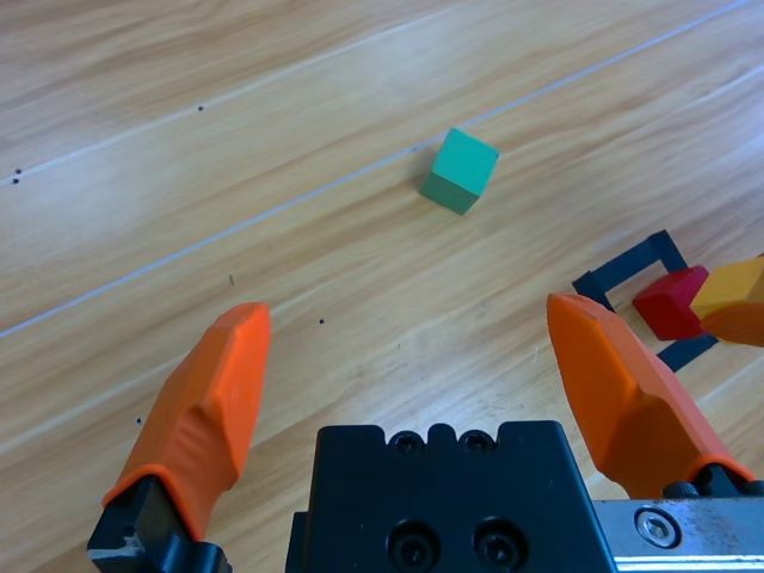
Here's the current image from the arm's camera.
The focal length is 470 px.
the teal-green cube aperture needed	41 millimetres
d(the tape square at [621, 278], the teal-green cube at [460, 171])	165 millimetres
